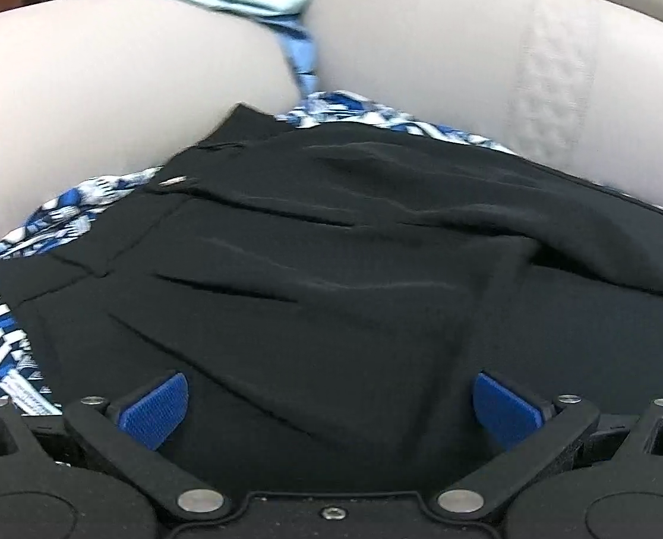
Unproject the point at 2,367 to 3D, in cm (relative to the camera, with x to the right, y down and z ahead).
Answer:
(-17.5, 5.3, 18.5)

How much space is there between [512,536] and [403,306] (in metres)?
0.159

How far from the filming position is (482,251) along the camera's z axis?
23.6 cm

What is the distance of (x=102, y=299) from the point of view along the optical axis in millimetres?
206

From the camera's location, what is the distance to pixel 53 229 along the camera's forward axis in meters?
0.276

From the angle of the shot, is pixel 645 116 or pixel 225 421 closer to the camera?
pixel 225 421

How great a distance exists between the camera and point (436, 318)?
0.203m

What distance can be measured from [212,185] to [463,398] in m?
0.215

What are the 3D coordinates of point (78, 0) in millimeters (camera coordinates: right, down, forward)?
(-294, -311, 383)

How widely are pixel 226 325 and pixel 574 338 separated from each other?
0.171m

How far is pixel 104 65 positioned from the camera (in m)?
0.341

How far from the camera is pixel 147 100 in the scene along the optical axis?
1.210 feet

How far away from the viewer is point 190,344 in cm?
18.7

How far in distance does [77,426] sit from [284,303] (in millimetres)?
135

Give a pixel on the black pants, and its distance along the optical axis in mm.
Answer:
[336, 271], 228 mm

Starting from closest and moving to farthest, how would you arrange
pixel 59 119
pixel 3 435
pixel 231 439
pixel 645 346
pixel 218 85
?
pixel 3 435, pixel 231 439, pixel 645 346, pixel 59 119, pixel 218 85

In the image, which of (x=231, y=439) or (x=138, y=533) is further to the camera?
(x=231, y=439)

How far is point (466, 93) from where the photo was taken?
1.657 ft
